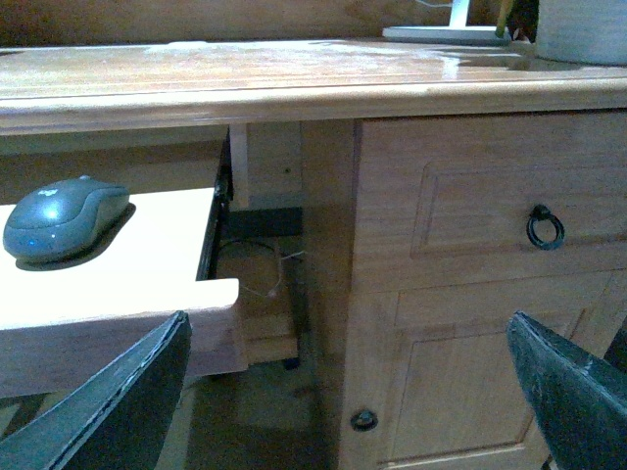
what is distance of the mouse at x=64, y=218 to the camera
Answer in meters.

0.242 m

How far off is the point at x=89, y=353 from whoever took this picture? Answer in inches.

7.4 in

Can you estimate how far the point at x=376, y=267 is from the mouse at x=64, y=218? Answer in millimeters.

291 mm

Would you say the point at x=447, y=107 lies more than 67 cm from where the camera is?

Nope

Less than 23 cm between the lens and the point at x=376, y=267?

Nope

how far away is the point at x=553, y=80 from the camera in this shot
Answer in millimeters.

338 mm

